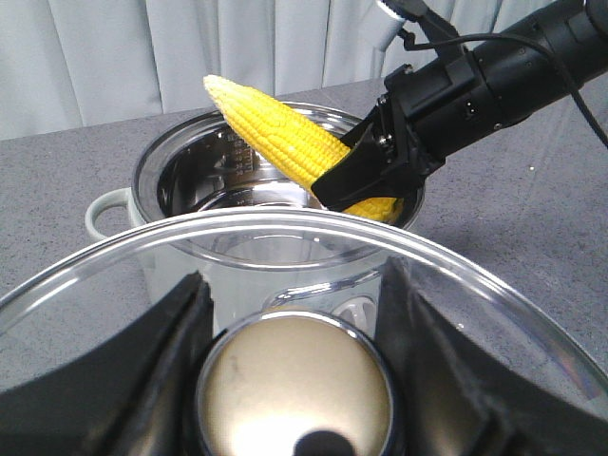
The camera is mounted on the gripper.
range to point (55,188):
57.2 centimetres
camera-to-point (386,197) distance:
33.5 centimetres
point (201,280) camera range:
11.0 centimetres
